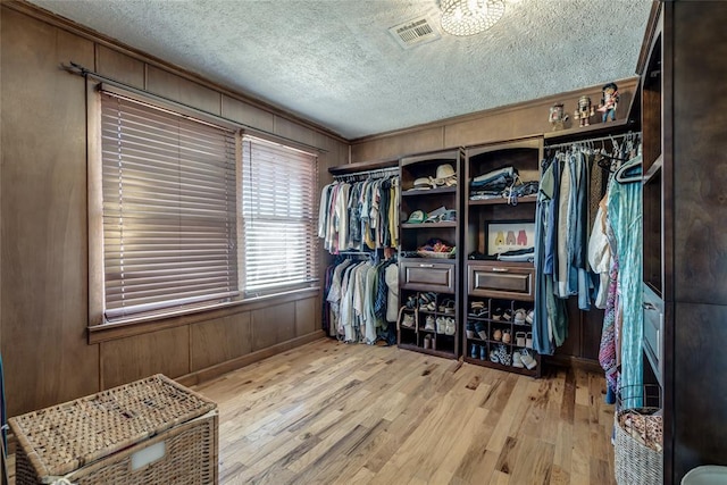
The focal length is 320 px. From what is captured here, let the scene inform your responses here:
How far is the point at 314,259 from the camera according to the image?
3.68 m

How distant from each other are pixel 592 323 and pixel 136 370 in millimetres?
3609

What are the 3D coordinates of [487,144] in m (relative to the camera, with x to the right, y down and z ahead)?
(1.17, -0.92, 3.02)

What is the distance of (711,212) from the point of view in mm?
1040

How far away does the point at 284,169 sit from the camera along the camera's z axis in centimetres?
330

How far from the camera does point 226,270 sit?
2.78 metres

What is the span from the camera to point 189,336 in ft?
8.24

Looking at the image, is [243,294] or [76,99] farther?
[243,294]

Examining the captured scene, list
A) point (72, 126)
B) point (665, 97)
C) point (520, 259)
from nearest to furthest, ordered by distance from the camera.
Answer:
point (665, 97), point (72, 126), point (520, 259)

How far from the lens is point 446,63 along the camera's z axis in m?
2.31

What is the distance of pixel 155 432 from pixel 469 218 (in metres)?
2.76

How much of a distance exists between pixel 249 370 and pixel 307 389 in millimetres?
656

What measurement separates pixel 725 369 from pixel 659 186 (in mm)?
971

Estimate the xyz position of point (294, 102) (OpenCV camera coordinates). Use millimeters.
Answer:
(-647, -1316, 3023)

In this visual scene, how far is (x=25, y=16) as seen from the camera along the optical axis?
1.76 meters

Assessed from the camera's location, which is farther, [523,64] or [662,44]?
[523,64]

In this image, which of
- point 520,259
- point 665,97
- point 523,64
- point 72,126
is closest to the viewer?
point 665,97

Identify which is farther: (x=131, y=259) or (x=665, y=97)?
(x=131, y=259)

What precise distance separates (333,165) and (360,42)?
1.94m

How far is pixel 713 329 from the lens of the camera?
1.04m

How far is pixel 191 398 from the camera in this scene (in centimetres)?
134

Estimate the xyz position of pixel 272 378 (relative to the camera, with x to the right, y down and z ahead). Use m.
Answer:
(-0.76, 1.13, 2.65)

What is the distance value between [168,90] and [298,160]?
1327 millimetres
